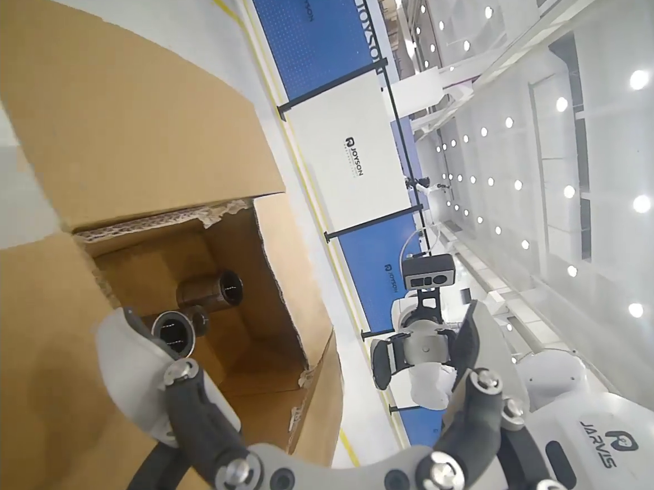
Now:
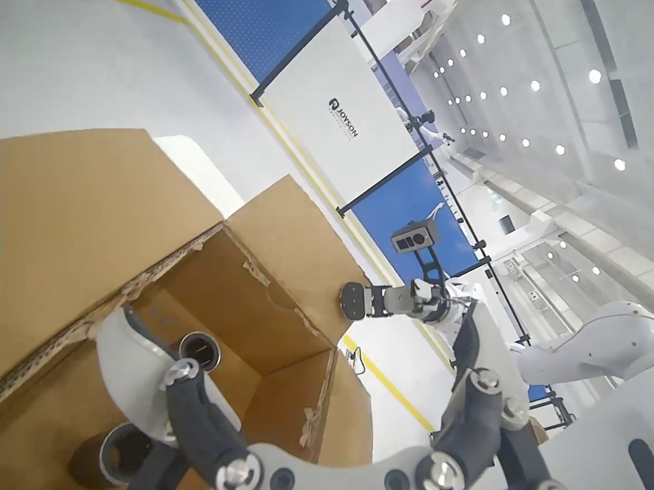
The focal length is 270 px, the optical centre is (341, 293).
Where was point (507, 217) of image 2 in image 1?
[468, 289]
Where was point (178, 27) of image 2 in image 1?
[232, 24]
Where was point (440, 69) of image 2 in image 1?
[443, 146]
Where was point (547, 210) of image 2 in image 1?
[503, 293]
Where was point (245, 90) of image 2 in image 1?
[274, 101]
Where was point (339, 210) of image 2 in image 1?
[326, 235]
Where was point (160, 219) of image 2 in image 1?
[251, 165]
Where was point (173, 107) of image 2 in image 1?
hidden
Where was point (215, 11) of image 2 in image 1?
[270, 24]
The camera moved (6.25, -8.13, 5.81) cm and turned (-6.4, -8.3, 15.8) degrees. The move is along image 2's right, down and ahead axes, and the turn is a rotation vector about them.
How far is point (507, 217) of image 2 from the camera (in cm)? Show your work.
Match in image 1: (468, 289)
Lens distortion: small
With the camera's turn undone = (468, 289) rotated by (6.4, 8.3, -15.8) degrees = (511, 214)
Parallax in x = 511 - 507 = 4 px, too small to triangulate
Estimated depth ≈ 612.0 cm
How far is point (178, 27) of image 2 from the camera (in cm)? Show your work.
Match in image 1: (232, 24)
Lens distortion: too large to triangulate
Estimated depth ≈ 203.3 cm
